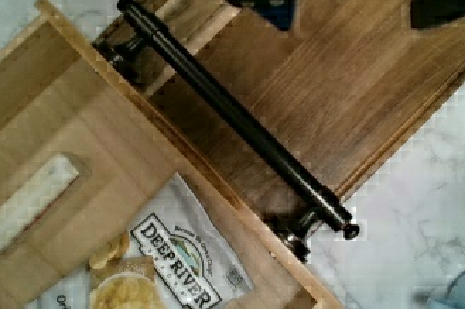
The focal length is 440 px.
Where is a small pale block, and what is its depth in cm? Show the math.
Pixel: (20, 203)
Edges: (12, 193), (36, 217)
Size in pixels = √((36 − 12)² + (217 − 193)²) = 34 px
Actual size ≈ 3.1 cm
Depth = focal length × actual size ÷ size in pixels = 440 × 3.1 ÷ 34 = 40.1 cm
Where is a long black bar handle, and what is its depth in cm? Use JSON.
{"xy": [236, 114], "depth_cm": 38.8}
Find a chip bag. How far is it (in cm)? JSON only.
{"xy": [173, 260], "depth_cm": 39.5}
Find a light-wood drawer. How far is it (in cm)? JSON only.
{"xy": [67, 133], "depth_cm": 44.5}
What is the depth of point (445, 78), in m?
0.46
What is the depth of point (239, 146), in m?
0.45
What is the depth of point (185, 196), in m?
0.41
